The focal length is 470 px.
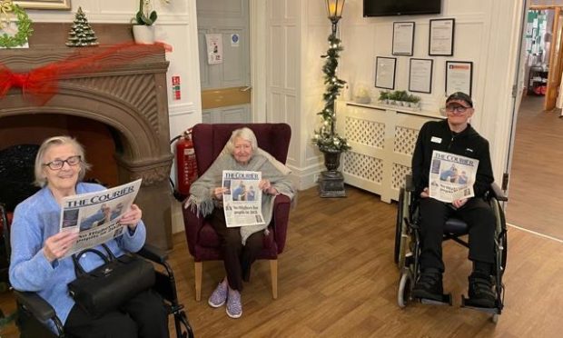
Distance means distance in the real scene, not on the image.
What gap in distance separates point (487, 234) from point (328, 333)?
40.5 inches

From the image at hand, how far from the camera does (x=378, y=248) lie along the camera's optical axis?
3.50 m

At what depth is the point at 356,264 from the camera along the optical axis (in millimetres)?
3270

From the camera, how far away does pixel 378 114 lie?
429 cm

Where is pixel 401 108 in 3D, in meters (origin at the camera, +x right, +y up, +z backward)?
(1.05, 0.53, -4.11)

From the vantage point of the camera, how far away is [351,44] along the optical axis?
4609 millimetres

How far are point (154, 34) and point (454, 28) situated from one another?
2.34 meters

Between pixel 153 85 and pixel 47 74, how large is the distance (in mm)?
662

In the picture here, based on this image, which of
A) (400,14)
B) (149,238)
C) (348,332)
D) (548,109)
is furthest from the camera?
(548,109)

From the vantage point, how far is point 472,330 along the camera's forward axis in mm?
2557

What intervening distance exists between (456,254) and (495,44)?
159 cm

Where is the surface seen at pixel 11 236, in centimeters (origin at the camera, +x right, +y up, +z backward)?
(-104, -26, -181)

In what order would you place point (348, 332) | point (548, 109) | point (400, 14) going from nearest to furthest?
1. point (348, 332)
2. point (400, 14)
3. point (548, 109)

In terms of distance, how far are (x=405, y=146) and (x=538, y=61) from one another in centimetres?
803

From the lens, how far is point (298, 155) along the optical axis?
470 cm

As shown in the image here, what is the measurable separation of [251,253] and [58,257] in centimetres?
115

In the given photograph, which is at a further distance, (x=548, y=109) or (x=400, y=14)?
(x=548, y=109)

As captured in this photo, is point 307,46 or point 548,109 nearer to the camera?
point 307,46

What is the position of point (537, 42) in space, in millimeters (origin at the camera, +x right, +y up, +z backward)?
(5413, 2683, -9945)

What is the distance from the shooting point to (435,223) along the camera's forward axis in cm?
267

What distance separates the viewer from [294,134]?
471 cm

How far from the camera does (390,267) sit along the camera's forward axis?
3225mm
